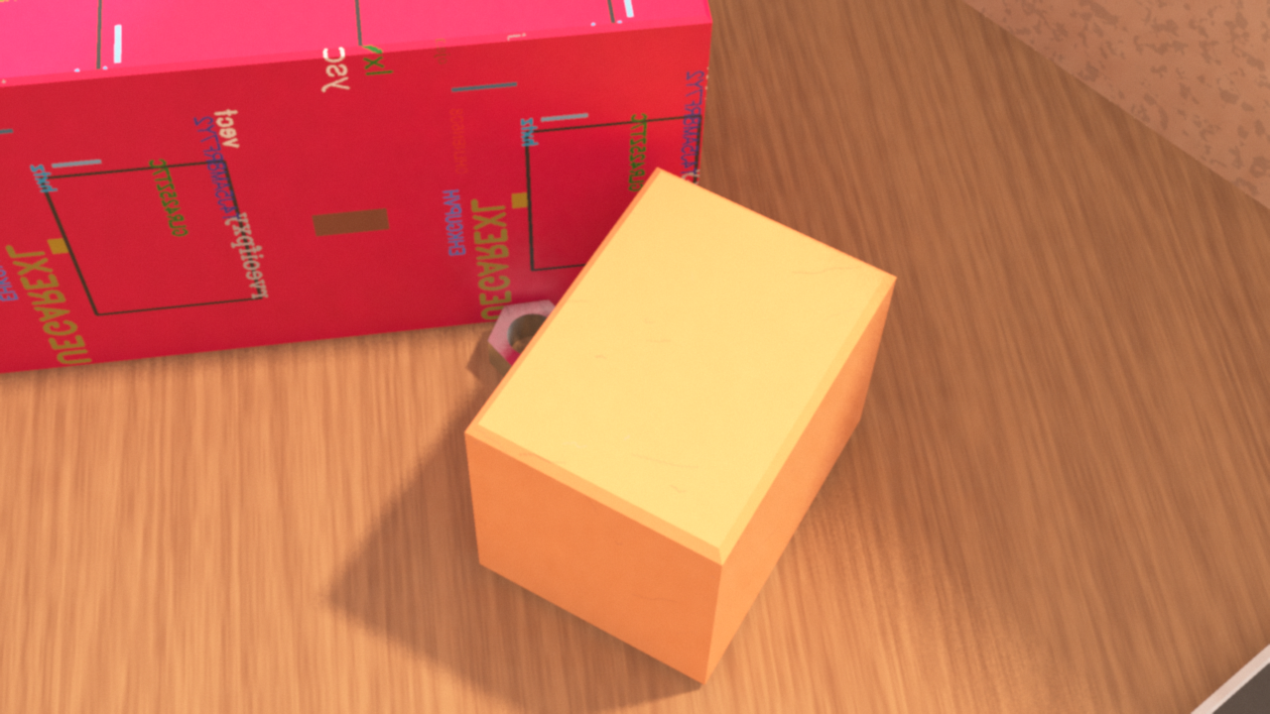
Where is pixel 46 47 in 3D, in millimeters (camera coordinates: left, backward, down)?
(80, -239, -42)

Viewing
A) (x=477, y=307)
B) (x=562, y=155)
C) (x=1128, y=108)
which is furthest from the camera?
(x=1128, y=108)

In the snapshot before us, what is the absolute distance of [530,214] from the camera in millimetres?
276

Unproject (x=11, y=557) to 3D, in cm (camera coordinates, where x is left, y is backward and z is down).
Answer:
(9.7, -27.4, 3.1)

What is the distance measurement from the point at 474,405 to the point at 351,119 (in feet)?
0.20

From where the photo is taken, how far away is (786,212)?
0.31 m

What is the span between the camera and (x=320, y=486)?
282 millimetres

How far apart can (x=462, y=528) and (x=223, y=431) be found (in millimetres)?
43

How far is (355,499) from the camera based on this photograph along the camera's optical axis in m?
0.28

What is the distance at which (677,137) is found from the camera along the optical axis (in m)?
0.27

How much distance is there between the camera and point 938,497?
28.4cm

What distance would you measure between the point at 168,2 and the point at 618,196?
0.07 metres

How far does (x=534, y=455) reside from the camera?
23.7 cm

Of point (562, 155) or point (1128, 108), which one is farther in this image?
point (1128, 108)

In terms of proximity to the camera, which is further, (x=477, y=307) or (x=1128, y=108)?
(x=1128, y=108)

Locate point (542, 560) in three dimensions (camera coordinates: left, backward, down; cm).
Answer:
(1.4, -26.0, 3.0)

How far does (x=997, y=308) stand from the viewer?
304mm

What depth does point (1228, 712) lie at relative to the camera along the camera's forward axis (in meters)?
0.26

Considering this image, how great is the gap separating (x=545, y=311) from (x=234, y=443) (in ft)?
0.18

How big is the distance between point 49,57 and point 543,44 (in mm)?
67

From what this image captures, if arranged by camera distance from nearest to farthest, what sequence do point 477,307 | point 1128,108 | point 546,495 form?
point 546,495, point 477,307, point 1128,108

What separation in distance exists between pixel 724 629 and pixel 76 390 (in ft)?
0.38

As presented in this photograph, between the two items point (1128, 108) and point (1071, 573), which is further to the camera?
point (1128, 108)
